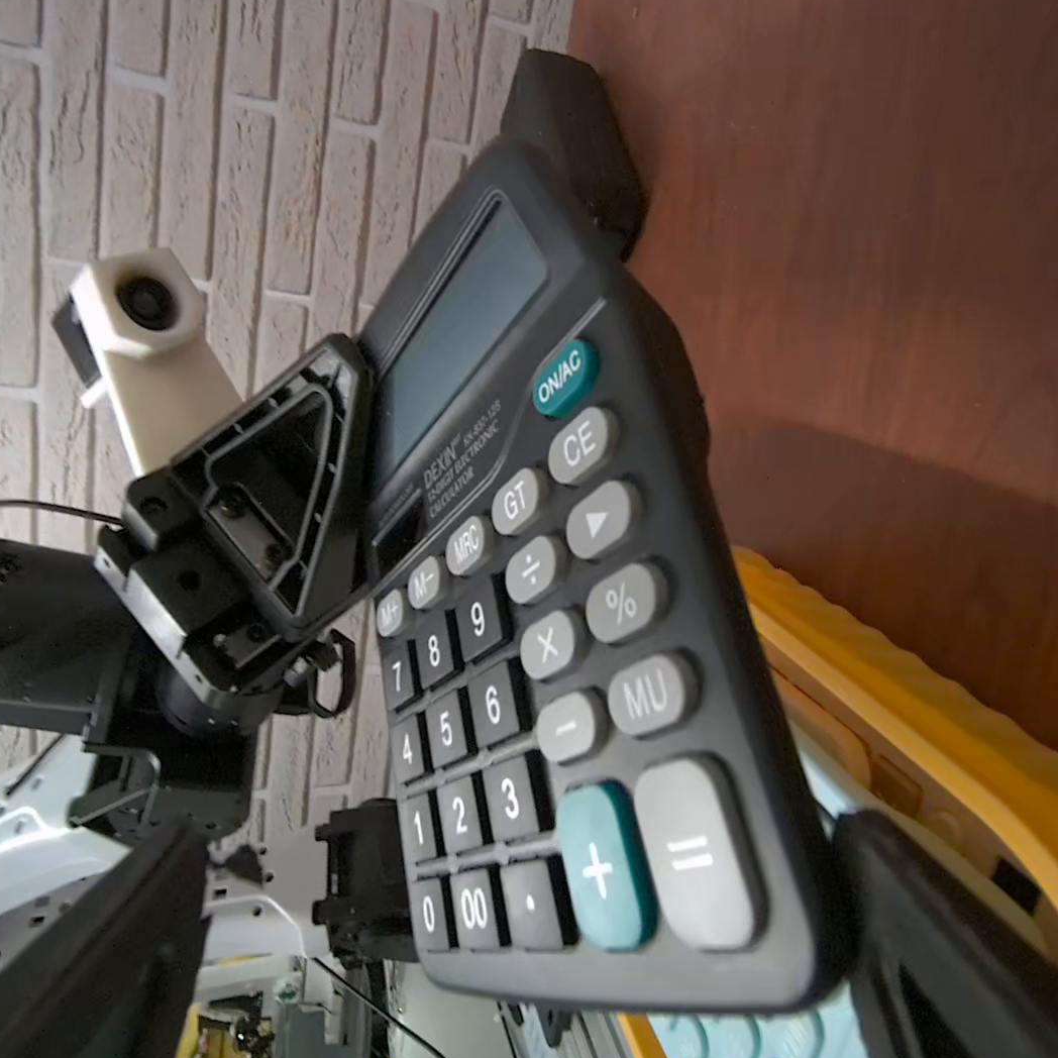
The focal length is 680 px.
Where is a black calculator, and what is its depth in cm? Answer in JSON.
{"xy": [614, 844], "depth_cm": 11.5}
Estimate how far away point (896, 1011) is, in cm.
8.5
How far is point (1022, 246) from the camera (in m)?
0.201
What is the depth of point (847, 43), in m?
0.278
